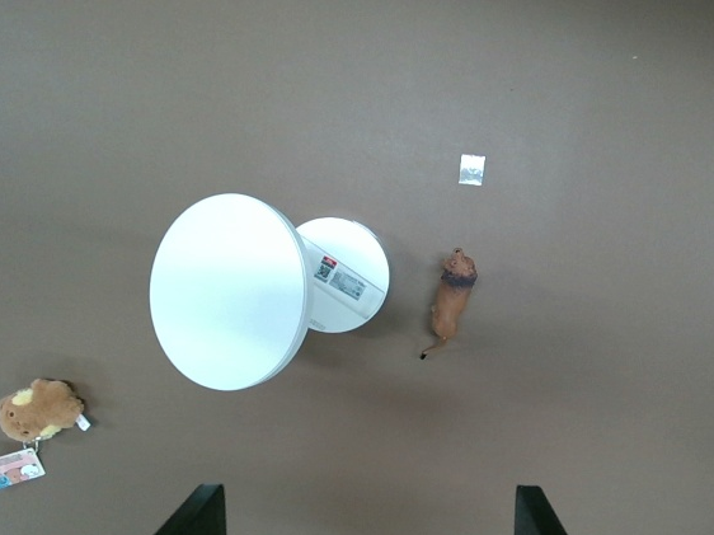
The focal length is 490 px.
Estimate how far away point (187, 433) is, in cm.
56.8
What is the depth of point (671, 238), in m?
0.520
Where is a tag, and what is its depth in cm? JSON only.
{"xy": [15, 469], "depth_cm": 57.5}
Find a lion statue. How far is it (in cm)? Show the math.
Pixel: (451, 296)
Endpoints: (434, 301), (463, 308)
Size in the image = sqrt((463 - 434)^2 + (308 - 301)^2) = 30 px
Real size: about 3.0 cm
Depth = focal length * real size / size in the image = 490 * 3.0 / 30 = 49.0 cm
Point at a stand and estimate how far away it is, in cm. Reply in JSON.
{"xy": [336, 262], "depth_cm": 50.0}
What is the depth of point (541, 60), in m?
0.488
